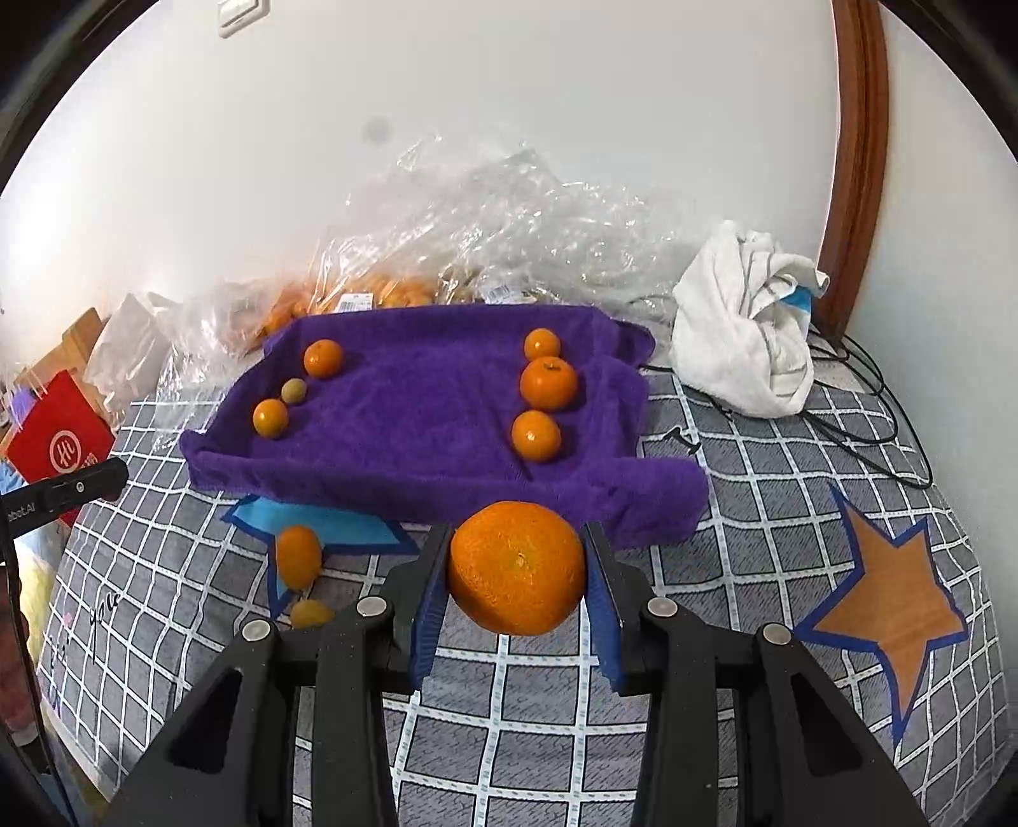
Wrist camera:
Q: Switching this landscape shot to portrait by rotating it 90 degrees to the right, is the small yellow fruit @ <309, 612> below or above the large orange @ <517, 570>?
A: Above
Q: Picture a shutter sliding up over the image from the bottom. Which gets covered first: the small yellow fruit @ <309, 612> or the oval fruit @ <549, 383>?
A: The small yellow fruit
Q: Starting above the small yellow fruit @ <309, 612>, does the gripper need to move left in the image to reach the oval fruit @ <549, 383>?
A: No
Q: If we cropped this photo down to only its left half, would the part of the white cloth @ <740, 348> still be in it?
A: No
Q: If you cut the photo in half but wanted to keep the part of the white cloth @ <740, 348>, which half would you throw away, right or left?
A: Left
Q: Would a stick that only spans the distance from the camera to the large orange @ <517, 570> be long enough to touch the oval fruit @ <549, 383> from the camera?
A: No
